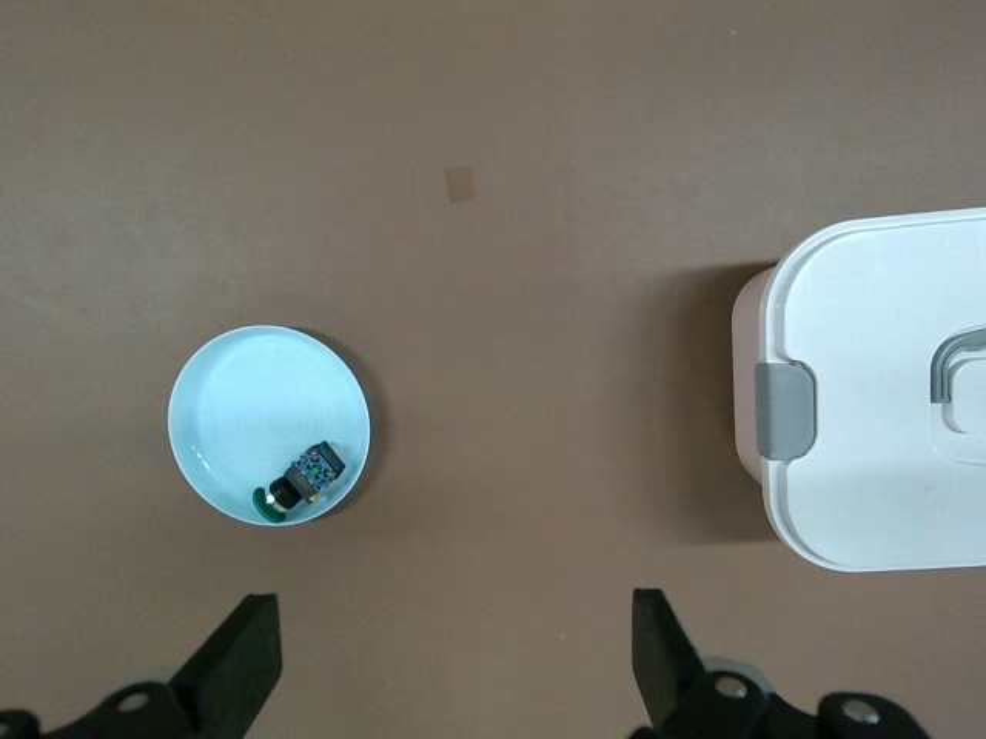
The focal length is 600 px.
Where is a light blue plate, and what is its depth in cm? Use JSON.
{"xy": [265, 393], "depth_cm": 55.2}
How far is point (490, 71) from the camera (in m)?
0.514
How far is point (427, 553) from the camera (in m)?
0.569
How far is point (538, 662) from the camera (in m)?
0.579
